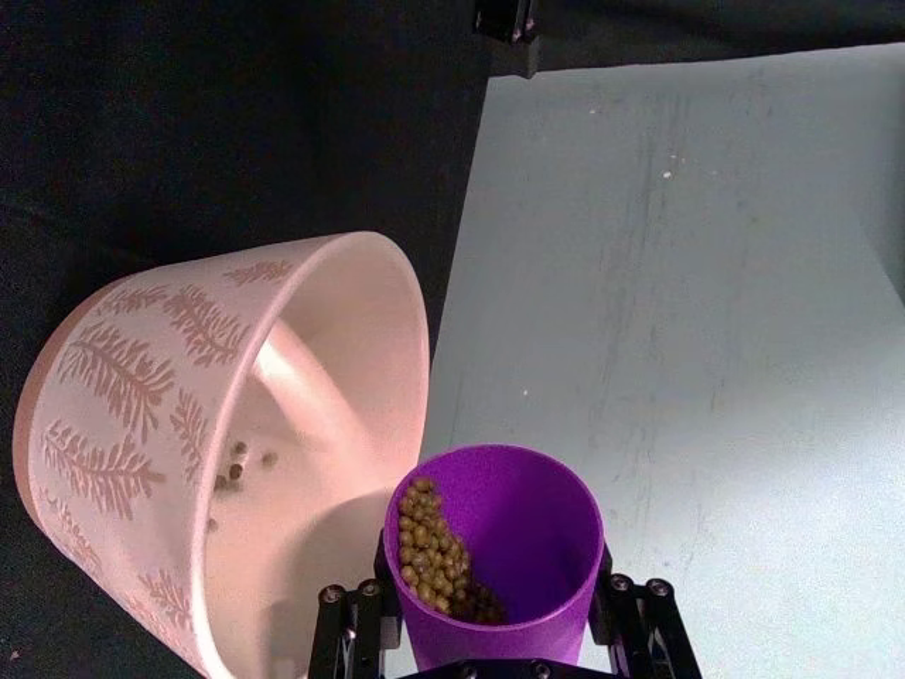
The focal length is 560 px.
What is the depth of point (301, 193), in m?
0.263
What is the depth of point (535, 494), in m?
0.161
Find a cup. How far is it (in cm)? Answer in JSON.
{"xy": [221, 413], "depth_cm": 11.5}
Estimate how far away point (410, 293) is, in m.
0.208
